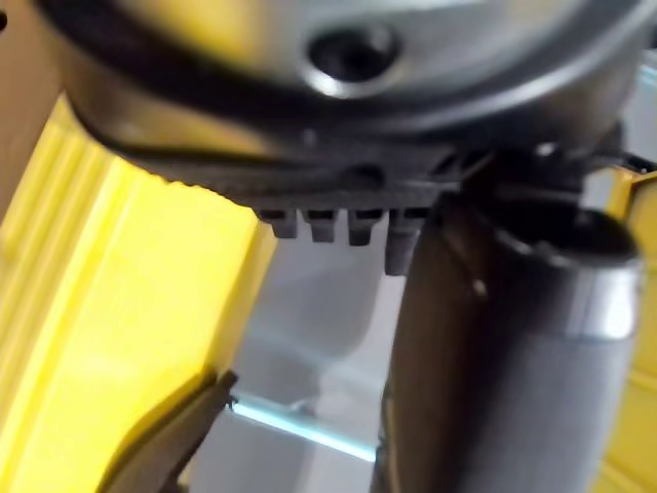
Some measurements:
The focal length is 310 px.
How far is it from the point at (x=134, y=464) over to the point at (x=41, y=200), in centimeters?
25.8 cm.
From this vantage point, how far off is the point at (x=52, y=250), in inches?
5.9 in.
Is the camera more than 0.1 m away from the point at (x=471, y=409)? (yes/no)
No.
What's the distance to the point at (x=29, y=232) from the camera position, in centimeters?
14.9 cm.
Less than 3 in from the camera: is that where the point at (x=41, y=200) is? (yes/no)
No.
